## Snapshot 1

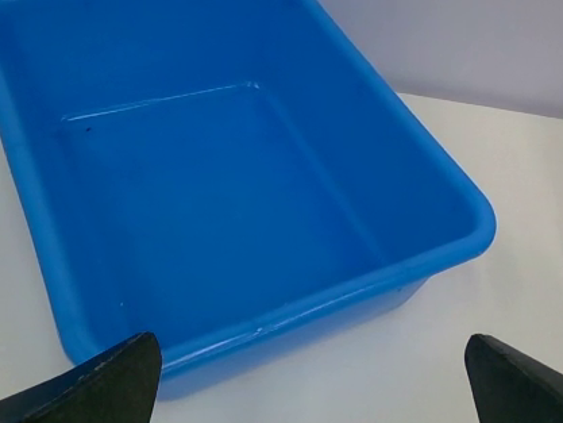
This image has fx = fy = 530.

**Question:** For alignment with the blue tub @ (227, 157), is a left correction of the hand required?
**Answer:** yes

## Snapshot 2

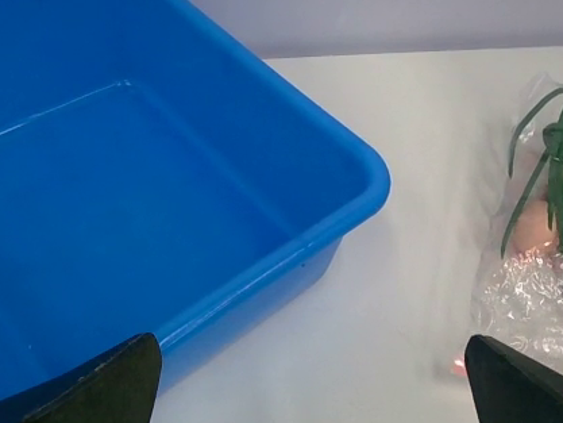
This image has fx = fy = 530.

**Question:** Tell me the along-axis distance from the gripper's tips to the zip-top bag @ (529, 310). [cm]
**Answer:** 21.0

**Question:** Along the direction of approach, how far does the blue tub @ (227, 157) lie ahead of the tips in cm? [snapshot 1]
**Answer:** 37.3

